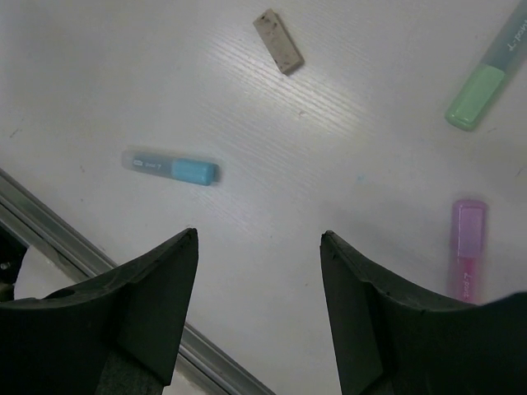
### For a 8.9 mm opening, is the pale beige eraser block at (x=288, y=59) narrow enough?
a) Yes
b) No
b

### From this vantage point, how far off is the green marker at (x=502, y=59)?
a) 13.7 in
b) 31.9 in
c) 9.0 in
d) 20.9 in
c

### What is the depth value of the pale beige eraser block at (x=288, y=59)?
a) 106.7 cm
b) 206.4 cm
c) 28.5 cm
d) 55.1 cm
c

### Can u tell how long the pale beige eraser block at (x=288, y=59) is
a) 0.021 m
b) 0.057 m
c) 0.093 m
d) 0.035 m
b

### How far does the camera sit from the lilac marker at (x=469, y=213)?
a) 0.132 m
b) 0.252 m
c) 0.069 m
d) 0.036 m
b

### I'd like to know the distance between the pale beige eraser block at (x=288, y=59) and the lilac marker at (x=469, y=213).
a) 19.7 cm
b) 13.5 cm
a

